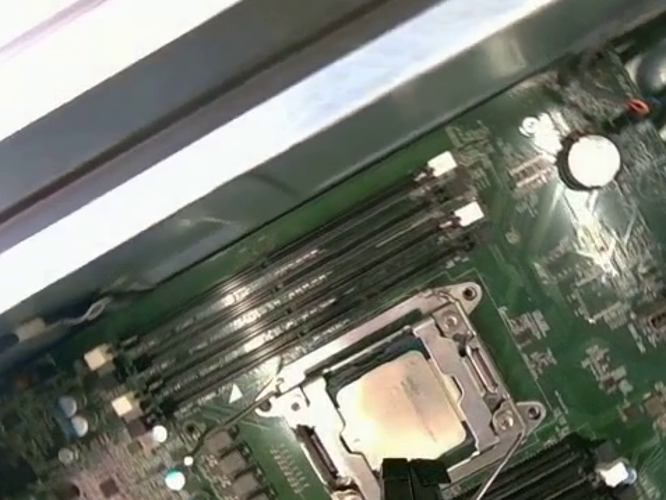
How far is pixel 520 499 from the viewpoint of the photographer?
218 mm

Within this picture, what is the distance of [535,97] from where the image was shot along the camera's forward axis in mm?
216

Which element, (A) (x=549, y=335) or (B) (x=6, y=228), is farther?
(A) (x=549, y=335)

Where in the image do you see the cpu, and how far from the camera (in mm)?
[400, 411], 216 mm

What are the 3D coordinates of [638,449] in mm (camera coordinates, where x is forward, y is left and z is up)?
(218, -128, -83)

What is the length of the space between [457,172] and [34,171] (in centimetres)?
16.1

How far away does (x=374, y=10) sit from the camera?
71mm

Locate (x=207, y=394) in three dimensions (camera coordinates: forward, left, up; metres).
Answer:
(0.230, 0.051, -0.060)

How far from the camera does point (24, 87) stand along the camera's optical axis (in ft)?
0.850

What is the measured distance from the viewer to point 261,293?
22.5 centimetres

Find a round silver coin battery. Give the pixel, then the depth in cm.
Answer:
[588,159], 21.0 cm

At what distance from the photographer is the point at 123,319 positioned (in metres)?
0.230

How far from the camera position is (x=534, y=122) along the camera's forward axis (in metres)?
0.215

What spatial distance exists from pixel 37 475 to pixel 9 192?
209 millimetres

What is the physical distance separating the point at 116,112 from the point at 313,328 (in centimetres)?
16.1

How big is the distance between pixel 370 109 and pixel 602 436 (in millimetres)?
204

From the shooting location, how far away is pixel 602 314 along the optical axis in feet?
0.712

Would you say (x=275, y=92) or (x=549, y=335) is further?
(x=549, y=335)

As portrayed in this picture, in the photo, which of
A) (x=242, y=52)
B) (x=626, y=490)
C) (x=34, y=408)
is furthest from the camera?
(x=34, y=408)
